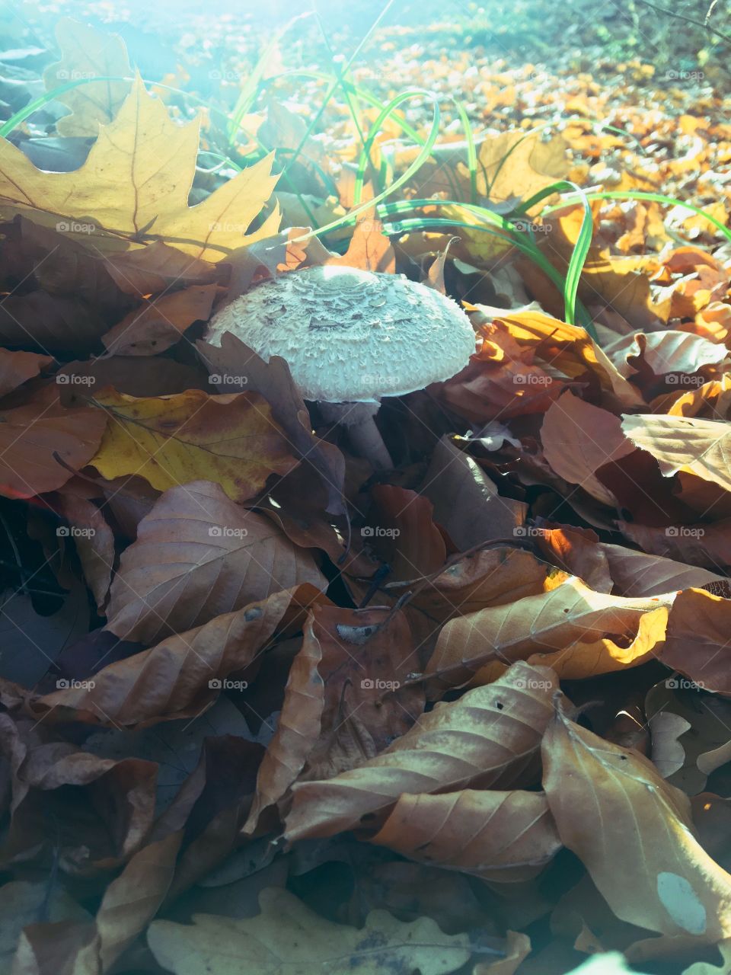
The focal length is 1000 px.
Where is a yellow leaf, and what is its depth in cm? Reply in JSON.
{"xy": [193, 439], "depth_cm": 31.2}
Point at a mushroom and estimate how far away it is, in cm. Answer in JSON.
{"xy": [352, 340], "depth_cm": 32.3}
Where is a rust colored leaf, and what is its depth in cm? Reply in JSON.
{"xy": [438, 756], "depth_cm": 25.2}
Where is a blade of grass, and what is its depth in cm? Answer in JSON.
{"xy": [256, 77], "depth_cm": 45.4}
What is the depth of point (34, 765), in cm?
25.4
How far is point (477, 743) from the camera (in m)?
0.255
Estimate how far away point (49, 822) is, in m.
0.254
